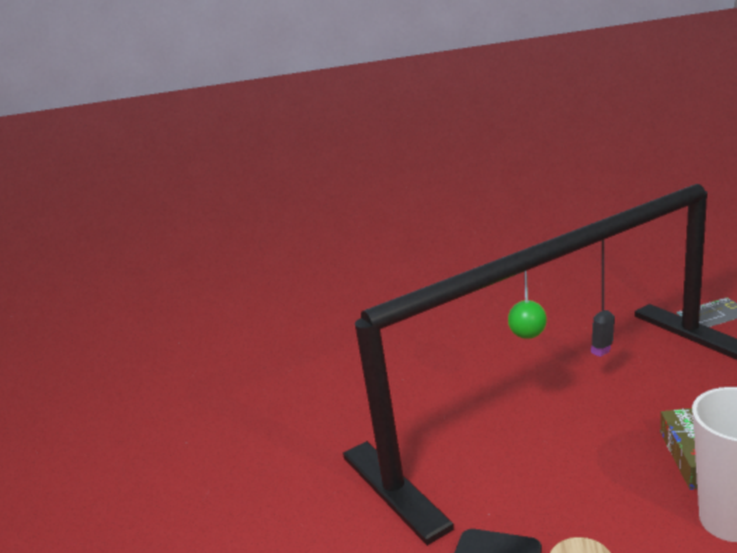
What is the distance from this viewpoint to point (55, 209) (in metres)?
1.838

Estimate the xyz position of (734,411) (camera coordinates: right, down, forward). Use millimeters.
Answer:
(316, 117, 574)

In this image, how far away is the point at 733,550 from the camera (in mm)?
553

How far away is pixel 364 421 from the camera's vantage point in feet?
2.655

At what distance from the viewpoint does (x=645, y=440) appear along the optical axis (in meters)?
0.698

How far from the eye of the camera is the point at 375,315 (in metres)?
0.608

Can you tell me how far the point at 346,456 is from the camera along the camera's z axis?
0.741 meters

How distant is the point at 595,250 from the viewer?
1.151 metres

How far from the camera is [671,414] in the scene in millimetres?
684

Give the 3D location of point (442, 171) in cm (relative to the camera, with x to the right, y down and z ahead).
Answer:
(18.2, -25.3, 170.3)

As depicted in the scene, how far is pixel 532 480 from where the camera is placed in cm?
67.2

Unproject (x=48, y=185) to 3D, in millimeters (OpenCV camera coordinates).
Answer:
(-880, -250, 2081)
